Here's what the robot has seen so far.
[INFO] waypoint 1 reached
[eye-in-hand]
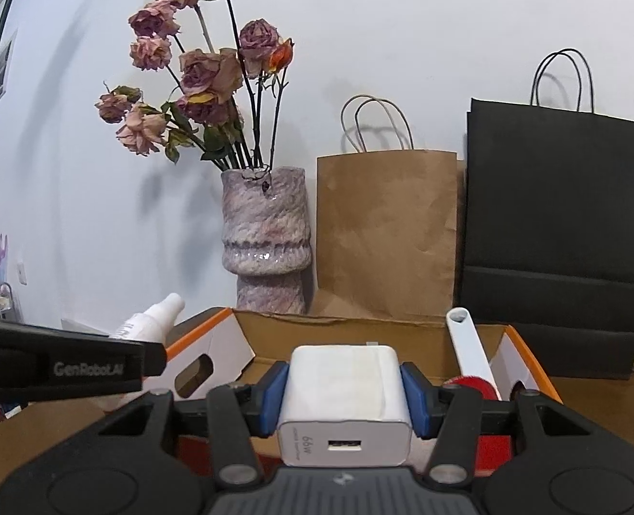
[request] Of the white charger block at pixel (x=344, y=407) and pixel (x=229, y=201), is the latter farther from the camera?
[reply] yes
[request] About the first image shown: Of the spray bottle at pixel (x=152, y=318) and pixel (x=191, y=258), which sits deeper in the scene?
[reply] pixel (x=191, y=258)
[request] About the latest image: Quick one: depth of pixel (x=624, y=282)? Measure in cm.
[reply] about 30.5 centimetres
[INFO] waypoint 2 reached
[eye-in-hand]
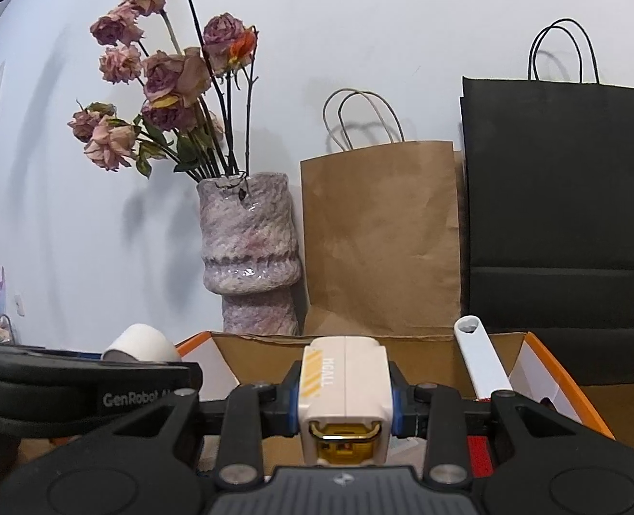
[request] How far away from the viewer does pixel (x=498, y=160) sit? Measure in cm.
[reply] about 31.3 centimetres
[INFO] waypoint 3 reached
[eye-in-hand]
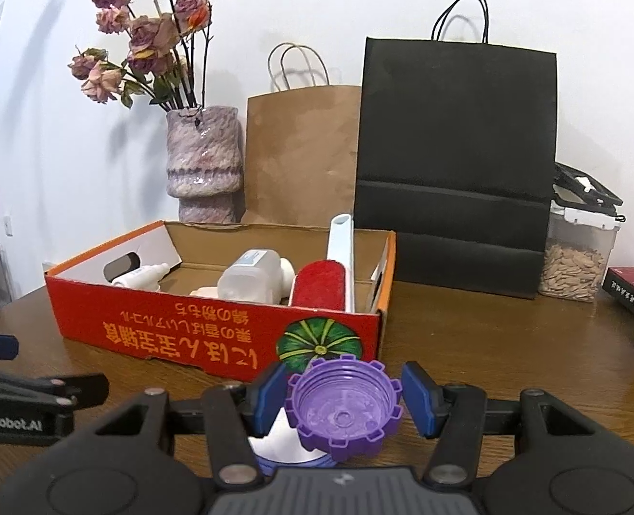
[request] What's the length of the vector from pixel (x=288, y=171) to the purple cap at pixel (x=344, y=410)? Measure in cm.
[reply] about 44.7 centimetres
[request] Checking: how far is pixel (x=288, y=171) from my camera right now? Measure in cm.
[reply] about 53.6 centimetres
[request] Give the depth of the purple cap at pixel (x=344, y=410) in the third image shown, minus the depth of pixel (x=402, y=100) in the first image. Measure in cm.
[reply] -35.0 centimetres
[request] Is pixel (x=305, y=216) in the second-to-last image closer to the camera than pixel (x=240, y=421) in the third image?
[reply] no
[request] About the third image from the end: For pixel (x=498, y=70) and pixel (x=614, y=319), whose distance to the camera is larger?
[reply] pixel (x=498, y=70)
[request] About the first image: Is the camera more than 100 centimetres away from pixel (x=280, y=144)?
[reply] no
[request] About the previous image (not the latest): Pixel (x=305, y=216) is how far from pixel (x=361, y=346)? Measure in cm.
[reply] about 36.6 centimetres
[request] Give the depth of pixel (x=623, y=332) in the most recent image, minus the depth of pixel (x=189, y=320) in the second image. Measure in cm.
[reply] -34.9 centimetres
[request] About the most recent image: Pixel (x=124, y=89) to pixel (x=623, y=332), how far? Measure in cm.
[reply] about 81.5 centimetres
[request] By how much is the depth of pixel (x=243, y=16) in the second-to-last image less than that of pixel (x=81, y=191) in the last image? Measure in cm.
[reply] 34.5 centimetres
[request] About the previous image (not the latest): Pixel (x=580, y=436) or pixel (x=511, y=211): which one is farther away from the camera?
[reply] pixel (x=511, y=211)
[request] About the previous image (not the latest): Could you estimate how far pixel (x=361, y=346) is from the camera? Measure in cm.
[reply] about 12.7 centimetres
